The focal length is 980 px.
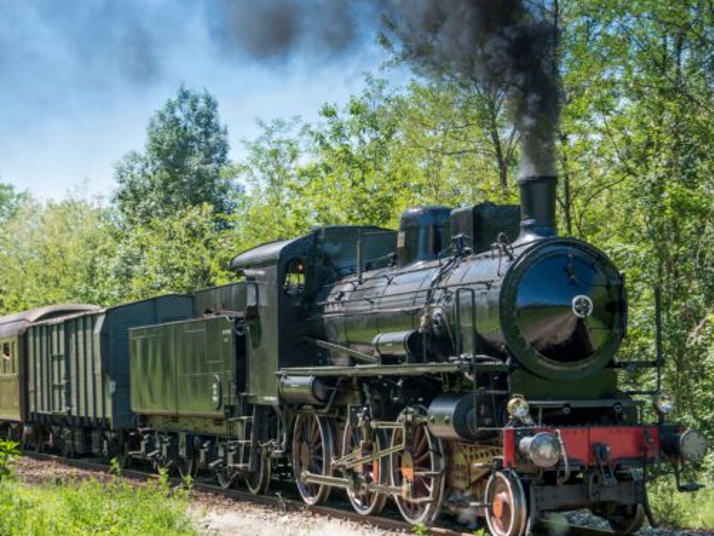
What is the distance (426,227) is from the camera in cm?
1209

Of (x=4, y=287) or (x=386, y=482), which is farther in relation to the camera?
(x=4, y=287)

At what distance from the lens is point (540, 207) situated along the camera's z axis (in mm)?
10576

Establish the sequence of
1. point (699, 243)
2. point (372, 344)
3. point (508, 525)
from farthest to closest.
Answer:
point (699, 243)
point (372, 344)
point (508, 525)

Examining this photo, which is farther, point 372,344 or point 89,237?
point 89,237

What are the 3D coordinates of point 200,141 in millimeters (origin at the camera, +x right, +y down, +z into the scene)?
(-9630, -7744, 59813)

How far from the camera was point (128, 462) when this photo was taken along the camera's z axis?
63.2 feet

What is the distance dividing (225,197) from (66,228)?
451 inches

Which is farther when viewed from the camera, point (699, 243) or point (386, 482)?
point (699, 243)

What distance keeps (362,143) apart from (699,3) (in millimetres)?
11907

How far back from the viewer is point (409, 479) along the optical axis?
424 inches

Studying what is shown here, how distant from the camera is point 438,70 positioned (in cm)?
1367

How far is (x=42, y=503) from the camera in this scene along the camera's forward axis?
11055 mm

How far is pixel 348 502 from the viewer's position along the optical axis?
1337 centimetres

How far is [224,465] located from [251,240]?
1342cm

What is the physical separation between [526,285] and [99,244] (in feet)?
130

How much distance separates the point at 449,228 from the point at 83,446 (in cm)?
1149

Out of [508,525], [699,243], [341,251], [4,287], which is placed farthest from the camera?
[4,287]

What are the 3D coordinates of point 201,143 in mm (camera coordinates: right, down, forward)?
(-9532, -7649, 59754)

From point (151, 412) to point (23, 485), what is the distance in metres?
3.32

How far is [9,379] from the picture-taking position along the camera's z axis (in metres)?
23.0

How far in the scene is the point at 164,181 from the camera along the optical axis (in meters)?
57.7

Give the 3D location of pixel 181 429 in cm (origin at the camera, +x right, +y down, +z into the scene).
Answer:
(-287, 265, 1586)
